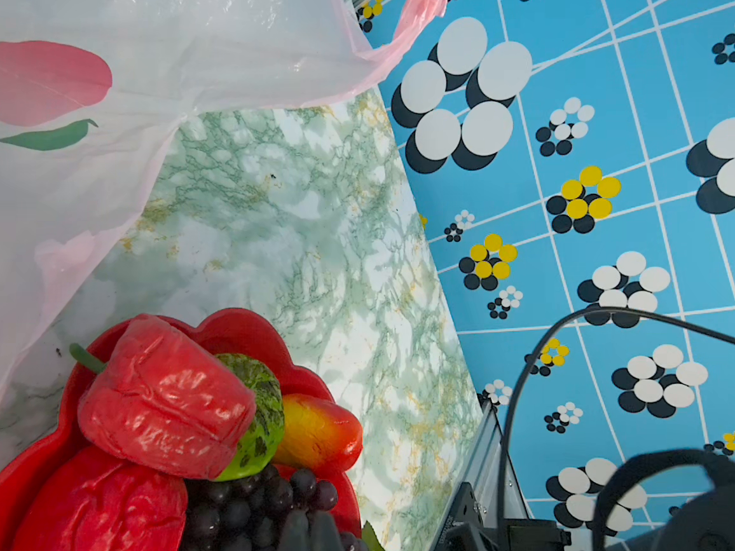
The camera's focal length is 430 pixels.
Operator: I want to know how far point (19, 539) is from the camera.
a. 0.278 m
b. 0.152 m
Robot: b
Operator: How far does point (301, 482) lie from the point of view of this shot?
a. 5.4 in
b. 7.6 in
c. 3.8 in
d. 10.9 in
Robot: d
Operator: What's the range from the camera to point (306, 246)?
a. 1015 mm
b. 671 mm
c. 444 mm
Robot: c
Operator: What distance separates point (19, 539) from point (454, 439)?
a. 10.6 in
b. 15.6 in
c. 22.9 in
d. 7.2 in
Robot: c
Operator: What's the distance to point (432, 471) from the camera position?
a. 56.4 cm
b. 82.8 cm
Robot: a
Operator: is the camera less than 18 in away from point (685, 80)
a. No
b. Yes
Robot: a
